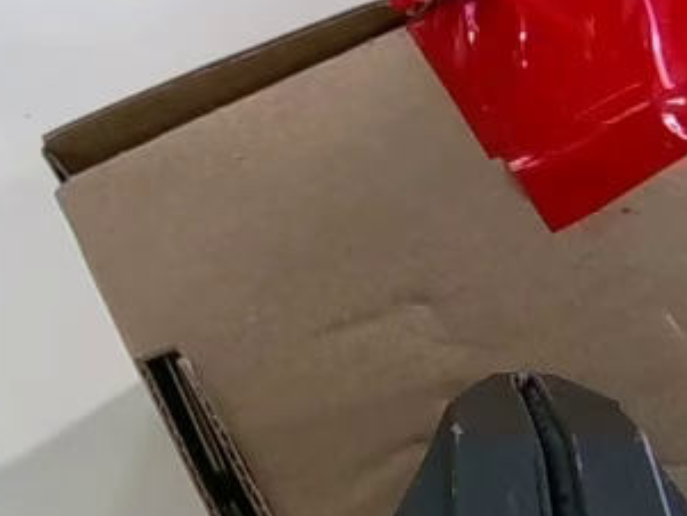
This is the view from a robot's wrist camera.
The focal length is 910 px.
The red tape at (612, 44) is at a depth of 5 inches.
From the lens, the surface at (510, 3) is about 5 inches away.
The distance from the camera to the surface at (302, 405) is 4 inches.
The estimated distance from the surface at (674, 51) to the surface at (510, 3) is 1 inch.
